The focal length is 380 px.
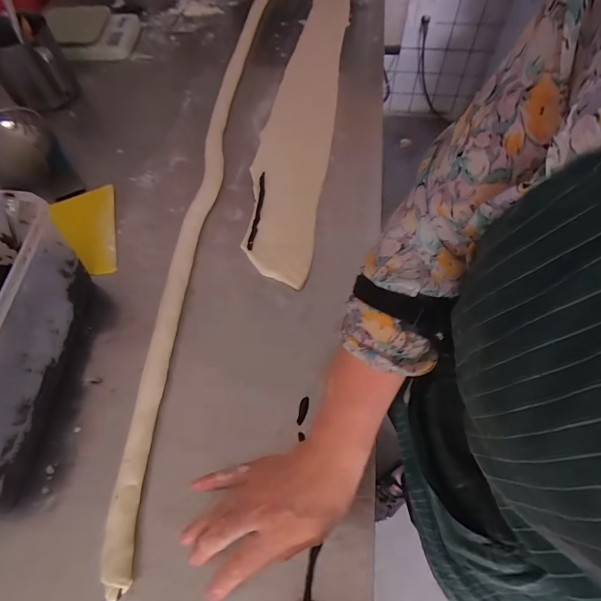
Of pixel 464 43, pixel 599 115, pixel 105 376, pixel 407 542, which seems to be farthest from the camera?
pixel 464 43

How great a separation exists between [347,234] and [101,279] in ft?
1.144

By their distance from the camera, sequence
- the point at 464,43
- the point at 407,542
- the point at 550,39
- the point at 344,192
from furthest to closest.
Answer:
the point at 464,43, the point at 407,542, the point at 344,192, the point at 550,39

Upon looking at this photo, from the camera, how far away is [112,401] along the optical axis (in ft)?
1.430

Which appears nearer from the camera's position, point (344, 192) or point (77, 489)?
point (77, 489)

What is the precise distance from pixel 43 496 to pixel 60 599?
0.311 ft

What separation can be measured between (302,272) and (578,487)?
37.8 centimetres

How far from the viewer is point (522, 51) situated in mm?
186

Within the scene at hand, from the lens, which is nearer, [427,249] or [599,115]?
[599,115]

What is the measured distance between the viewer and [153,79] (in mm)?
760

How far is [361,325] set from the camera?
0.314 m

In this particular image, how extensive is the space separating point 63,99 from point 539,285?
2.717 feet

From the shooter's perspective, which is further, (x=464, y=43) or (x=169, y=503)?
(x=464, y=43)

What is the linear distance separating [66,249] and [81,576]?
1.084ft

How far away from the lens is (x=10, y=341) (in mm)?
360

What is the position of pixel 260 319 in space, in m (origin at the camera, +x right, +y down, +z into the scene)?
(-0.048, 0.024, 0.464)

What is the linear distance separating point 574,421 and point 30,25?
945 mm

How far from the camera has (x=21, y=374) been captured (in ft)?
1.228

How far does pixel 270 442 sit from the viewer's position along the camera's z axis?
408 millimetres

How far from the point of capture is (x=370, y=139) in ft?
2.183

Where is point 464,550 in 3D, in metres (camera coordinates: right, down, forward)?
(0.165, 0.252, 0.384)

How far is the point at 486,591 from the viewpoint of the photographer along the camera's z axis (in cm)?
40.2

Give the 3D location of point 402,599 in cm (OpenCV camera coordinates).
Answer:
(24.4, 71.9, 91.5)
